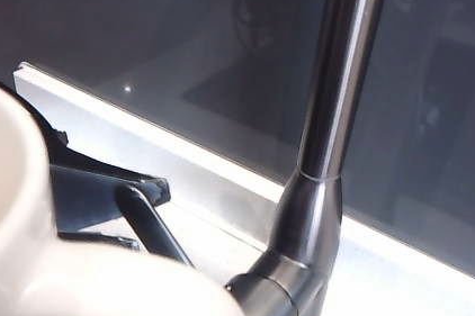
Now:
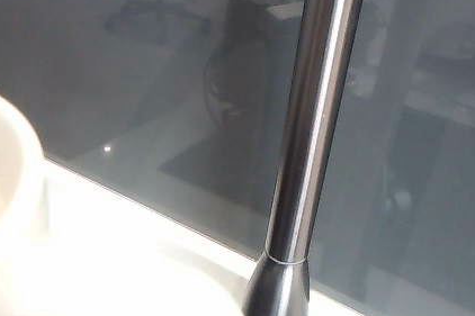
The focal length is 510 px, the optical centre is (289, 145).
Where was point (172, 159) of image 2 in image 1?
[197, 83]
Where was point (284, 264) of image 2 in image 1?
[316, 181]
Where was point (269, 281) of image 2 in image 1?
[301, 199]
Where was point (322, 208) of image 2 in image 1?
[354, 131]
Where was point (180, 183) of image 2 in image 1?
[206, 109]
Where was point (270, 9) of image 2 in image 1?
out of view
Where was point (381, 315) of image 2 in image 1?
[413, 241]
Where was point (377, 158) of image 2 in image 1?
[415, 74]
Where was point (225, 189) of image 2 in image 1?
[252, 114]
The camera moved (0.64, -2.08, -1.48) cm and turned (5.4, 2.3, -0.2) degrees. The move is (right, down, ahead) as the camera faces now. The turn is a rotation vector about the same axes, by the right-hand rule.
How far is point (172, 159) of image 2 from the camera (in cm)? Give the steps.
In image 1: (197, 83)
Lens distortion: small
Without the rotation = (197, 83) rotated by (-5.4, -2.3, 0.2) degrees = (177, 131)
Shift in y = 131 - 159 = -28 px
Pixels from centre = 131 - 145 = -14 px
Depth = (focal length * move down - pixels from centre * move ahead) / shift = (510 * (-2.08) - (-14) * (-1.48)) / (-28) = (-1060.8 - 20.72) / (-28) = -1081.52 / (-28) = 38.6 cm
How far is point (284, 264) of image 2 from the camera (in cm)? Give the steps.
In image 1: (316, 181)
Lens distortion: small
Without the rotation = (316, 181) rotated by (-5.4, -2.3, 0.2) degrees = (295, 230)
Shift in y = 230 - 264 = -34 px
Pixels from centre = 230 - 145 = 85 px
Depth = (focal length * move down - pixels from centre * move ahead) / shift = (510 * (-2.08) - 85 * (-1.48)) / (-34) = (-1060.8 - (-125.8)) / (-34) = -935 / (-34) = 27.5 cm
